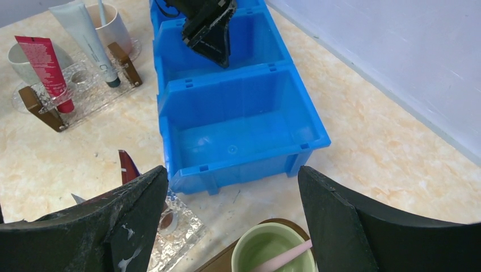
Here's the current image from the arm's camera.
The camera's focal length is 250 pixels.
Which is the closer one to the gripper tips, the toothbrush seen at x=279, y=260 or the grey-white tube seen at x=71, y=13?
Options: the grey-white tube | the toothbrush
the toothbrush
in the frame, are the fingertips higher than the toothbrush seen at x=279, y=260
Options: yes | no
yes
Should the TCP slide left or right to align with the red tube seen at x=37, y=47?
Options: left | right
left
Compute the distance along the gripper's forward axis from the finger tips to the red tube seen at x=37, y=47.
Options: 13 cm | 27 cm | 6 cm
27 cm
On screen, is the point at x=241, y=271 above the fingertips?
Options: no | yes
no
